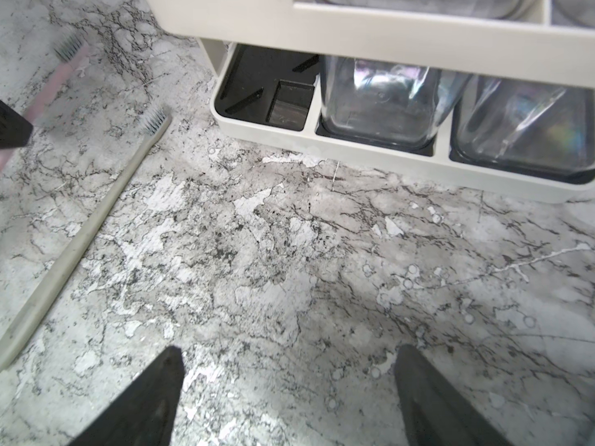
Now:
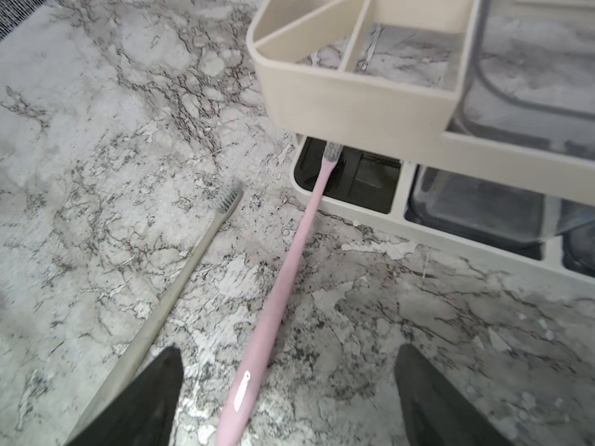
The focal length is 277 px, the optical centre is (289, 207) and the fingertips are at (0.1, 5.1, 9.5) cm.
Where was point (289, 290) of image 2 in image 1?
[213, 201]
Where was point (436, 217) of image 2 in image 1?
[344, 130]
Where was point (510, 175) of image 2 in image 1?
[359, 43]
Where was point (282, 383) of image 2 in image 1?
[203, 279]
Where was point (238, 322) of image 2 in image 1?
[164, 232]
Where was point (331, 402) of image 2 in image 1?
[246, 290]
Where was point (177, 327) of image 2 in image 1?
[107, 241]
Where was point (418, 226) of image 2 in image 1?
[327, 138]
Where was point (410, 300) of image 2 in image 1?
[320, 200]
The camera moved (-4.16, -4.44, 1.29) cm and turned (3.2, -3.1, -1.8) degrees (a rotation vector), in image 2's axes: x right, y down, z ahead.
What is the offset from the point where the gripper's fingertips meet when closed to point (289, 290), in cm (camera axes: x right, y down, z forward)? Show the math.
Match in image 1: (213, 201)
Lens distortion: small
Corrected for the turn = (213, 201) rotated by (-3.2, 3.1, 1.8) degrees = (229, 214)
Disparity in y = 214 − 290 = -76 px
Pixels from centre = 214 − 207 = 7 px
Depth = (focal length × move down − pixels from centre × move ahead) ÷ disparity = (277 × (-4.44) − 7 × 1.29) ÷ (-76) = (-1229.88 − 9.03) ÷ (-76) = -1238.91 ÷ (-76) = 16.3 cm
Right of the camera ≈ 0.0 cm
Down from the camera ≈ 4.6 cm
From the fingertips = (right, down, depth) − fingertips = (0.0, 4.6, 16.3) − (0.1, 5.1, 9.5) = (-0.1, -0.5, 6.8) cm
Between the fingers? no
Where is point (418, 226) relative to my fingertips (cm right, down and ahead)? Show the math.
Match in image 1: (327, 138)
Lens distortion: small, but non-square pixels can throw off triangulation
Estimated depth ≈ 15.6 cm
Right of the camera = (x − centre x) × depth ÷ focal length = (418 − 289) × 15.6 ÷ 277 = 7.3 cm
Down from the camera = (y − centre y) × depth ÷ focal length = (226 − 207) × 15.6 ÷ 277 = 1.1 cm
From the fingertips = (right, down, depth) − fingertips = (7.3, 1.1, 15.6) − (0.1, 5.1, 9.5) = (7.2, -4.0, 6.1) cm
Between the fingers? no
